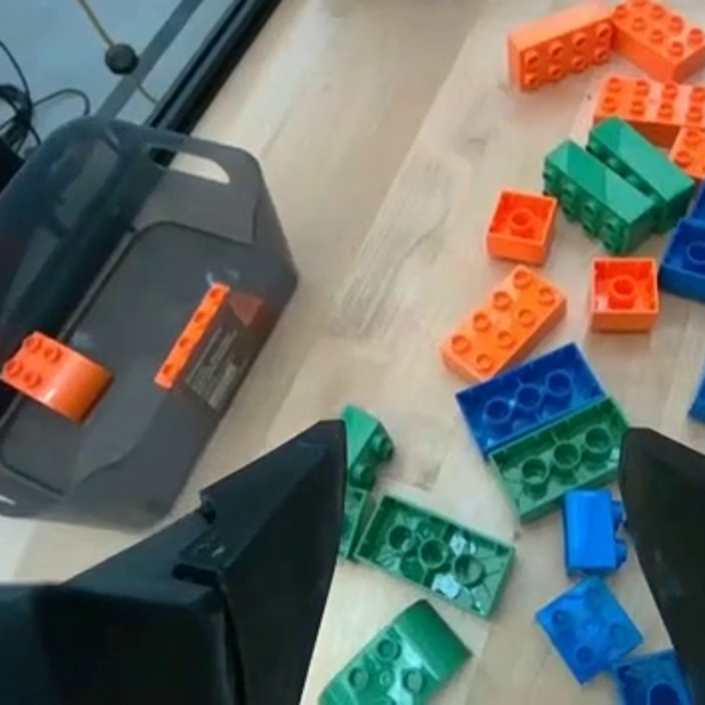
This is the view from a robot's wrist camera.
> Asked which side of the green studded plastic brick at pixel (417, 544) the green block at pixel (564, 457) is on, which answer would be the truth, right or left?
right
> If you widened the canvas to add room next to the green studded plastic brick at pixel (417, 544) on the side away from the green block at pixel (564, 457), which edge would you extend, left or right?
left
